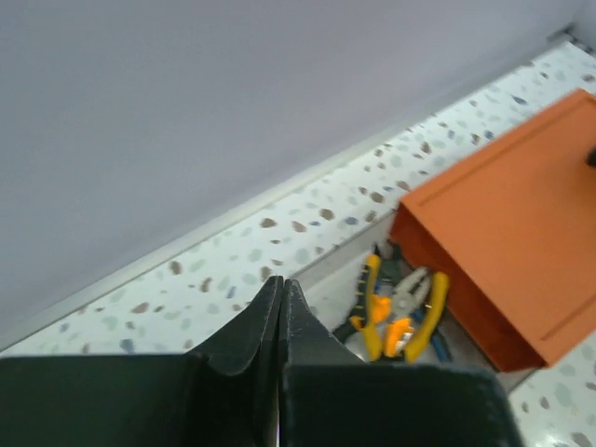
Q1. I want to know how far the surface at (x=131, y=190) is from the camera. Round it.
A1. 38 cm

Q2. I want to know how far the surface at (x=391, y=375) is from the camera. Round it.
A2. 3 cm

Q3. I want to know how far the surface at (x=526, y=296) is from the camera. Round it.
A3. 27 cm

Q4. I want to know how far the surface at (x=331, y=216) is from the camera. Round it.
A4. 47 cm

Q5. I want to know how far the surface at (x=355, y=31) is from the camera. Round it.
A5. 38 cm

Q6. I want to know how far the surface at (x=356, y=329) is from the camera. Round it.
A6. 30 cm

